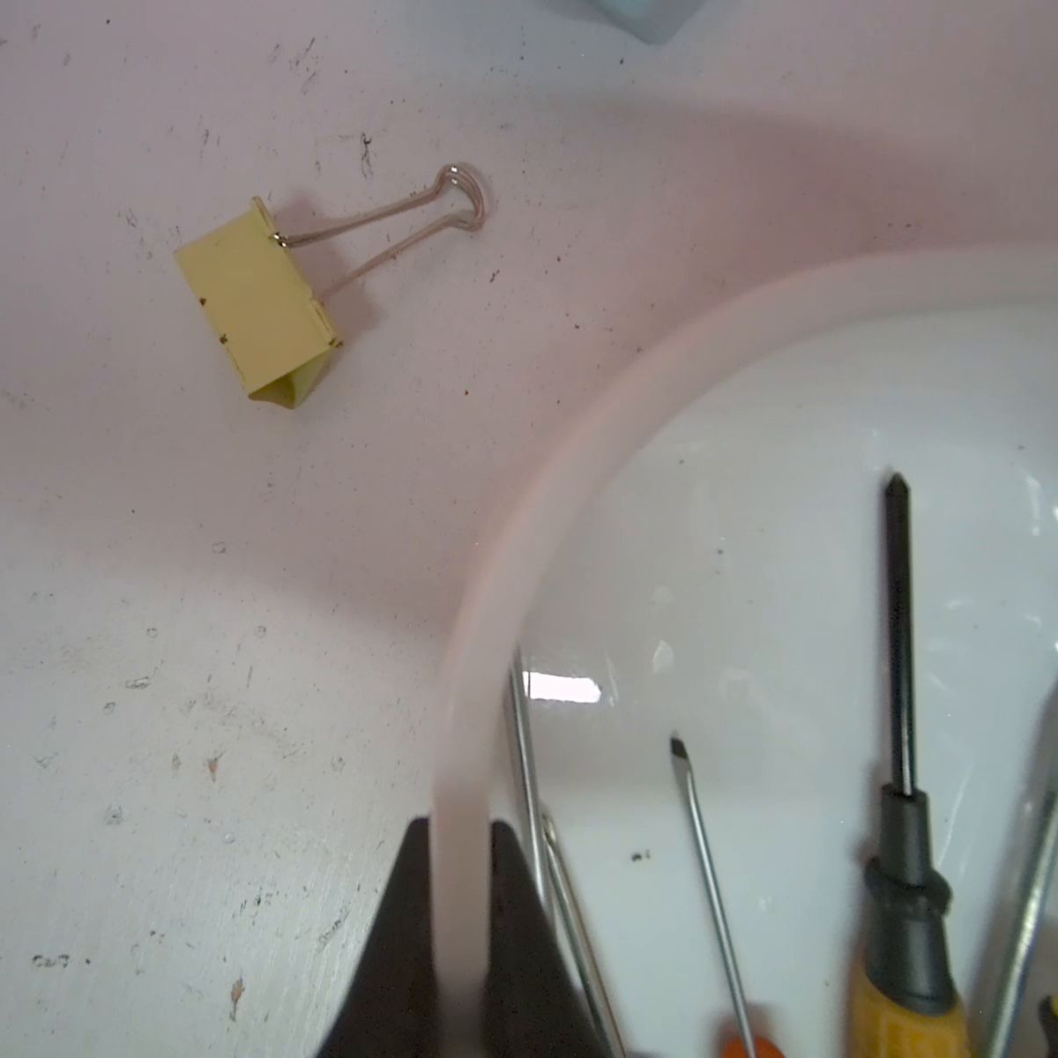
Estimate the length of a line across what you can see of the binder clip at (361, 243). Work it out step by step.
True size ≈ 9.9 cm
Edge pixels: (218, 340), (469, 170)
Size in the image = √((469 - 218)² + (340 - 170)²) = 303 px
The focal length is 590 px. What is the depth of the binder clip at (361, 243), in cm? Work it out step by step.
Depth = focal length × true size / size in the image = 590 × 9.9 / 303 = 19.3 cm
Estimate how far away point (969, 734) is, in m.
0.138
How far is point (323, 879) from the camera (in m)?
0.180
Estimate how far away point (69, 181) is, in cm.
21.5
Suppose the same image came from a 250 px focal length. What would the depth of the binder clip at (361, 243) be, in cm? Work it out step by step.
Depth = focal length × true size / size in the image = 250 × 9.9 / 303 = 8.2 cm
